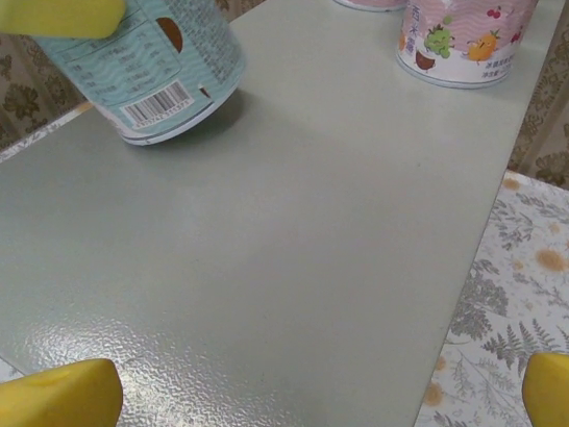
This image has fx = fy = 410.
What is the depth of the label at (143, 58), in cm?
17.0
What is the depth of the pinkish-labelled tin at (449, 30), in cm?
23.0
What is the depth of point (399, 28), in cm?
29.4
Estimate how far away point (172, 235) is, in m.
0.162
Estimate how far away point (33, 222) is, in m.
0.164
